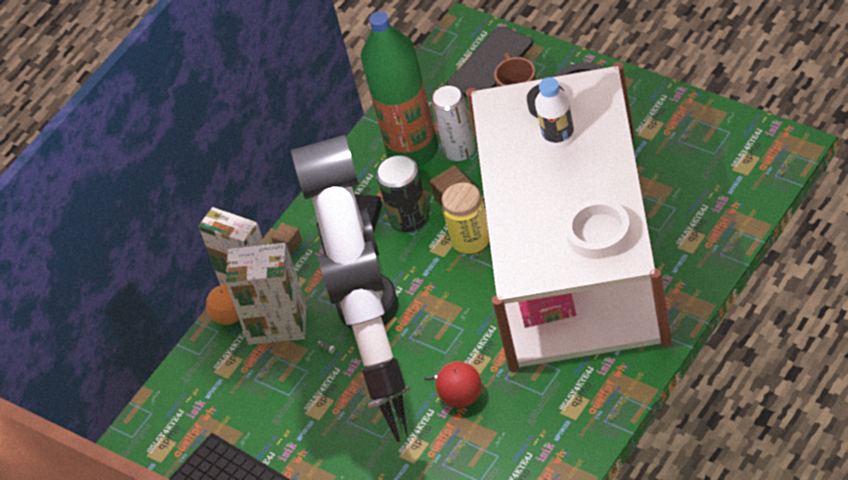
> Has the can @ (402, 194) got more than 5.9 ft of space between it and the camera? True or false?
True.
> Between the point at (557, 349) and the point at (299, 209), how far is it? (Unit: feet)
~1.8 ft.
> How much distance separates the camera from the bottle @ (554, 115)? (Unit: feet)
~12.9 ft.
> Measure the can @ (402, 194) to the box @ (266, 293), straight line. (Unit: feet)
~0.9 ft.
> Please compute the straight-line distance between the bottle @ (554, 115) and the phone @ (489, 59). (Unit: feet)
~1.5 ft.
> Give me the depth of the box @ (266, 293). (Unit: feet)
~13.0 ft.
